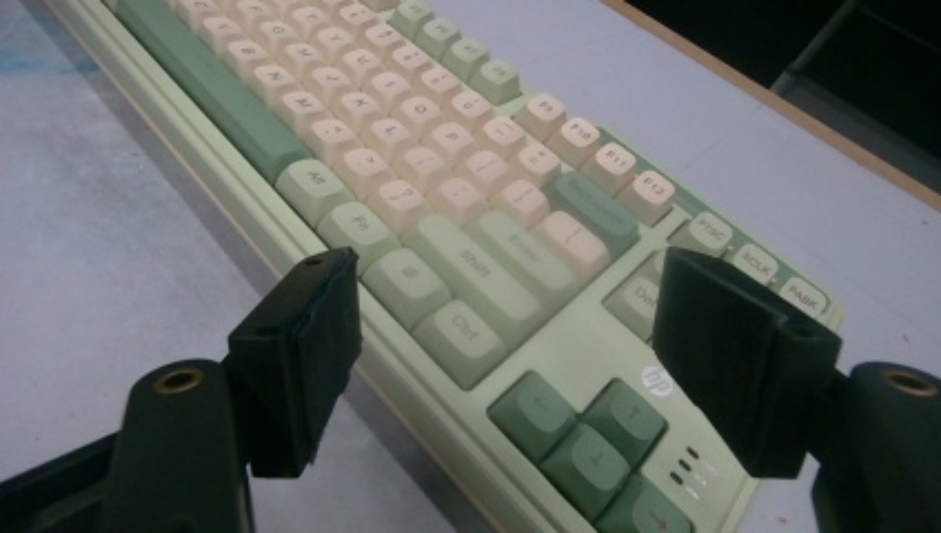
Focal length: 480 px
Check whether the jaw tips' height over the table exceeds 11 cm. No
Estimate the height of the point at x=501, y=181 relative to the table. 3.0 cm
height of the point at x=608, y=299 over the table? 2.6 cm
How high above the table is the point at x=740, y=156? 0.0 cm
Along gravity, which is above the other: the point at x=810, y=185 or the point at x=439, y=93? The point at x=439, y=93
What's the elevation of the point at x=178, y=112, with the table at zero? 1.9 cm
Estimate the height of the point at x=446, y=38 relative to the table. 3.8 cm
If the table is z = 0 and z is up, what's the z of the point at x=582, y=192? 3.5 cm
